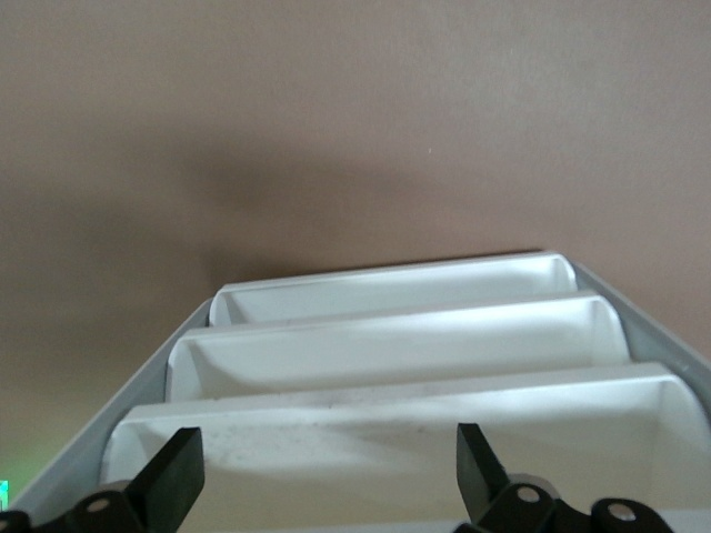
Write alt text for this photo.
A stepped stack of white plastic bins in a grey frame stands against a brown wall, seen from a gripper's camera.
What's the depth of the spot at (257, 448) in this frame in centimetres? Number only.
20.1
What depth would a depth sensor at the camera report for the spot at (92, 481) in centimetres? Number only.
18.6
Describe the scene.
Three white, open-topped bins or drawers rise in steps between grey side panels, in front of a plain brown wall. Two black gripper fingers reach in from the bottom of the view. A soft shadow falls on the wall, and a small green glow shows at the lower left.
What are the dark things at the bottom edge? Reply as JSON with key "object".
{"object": "black gripper fingers"}
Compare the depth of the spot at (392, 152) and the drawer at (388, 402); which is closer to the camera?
drawer at (388, 402)
